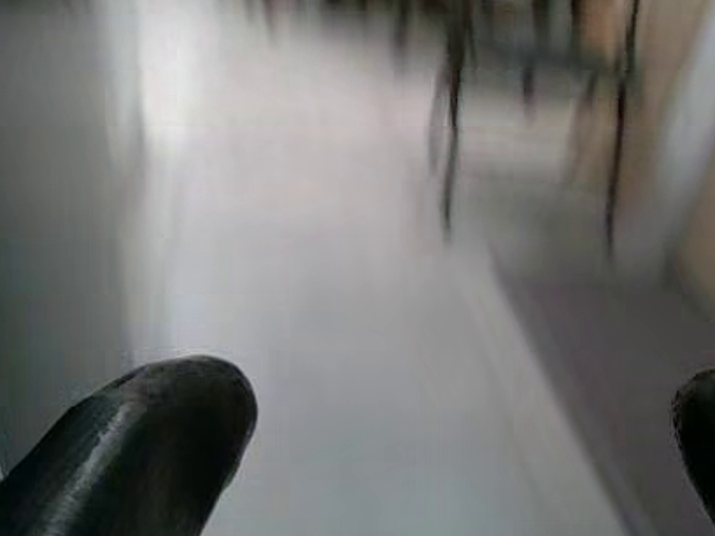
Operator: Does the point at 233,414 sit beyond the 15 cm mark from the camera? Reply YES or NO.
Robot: NO
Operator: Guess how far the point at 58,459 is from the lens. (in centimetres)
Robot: 7.0
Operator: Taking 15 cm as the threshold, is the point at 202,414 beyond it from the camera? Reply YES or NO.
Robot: NO
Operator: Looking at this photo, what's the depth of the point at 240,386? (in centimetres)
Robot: 10.6
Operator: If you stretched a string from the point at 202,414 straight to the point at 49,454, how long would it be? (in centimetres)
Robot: 2.1
